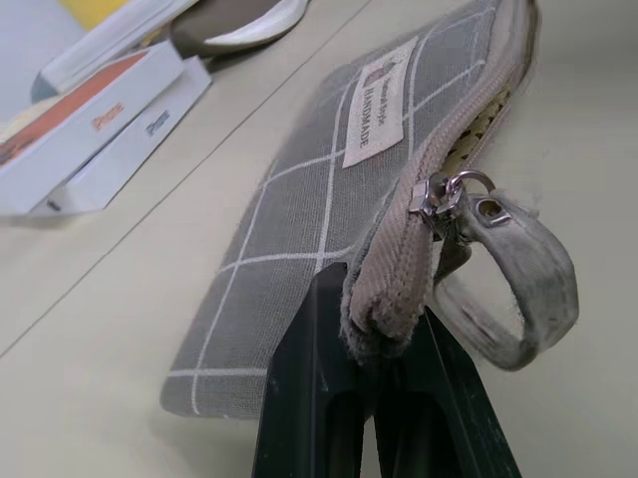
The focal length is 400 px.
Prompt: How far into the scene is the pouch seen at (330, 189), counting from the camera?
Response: 5.4 inches.

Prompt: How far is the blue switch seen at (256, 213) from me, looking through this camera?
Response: Not in this picture.

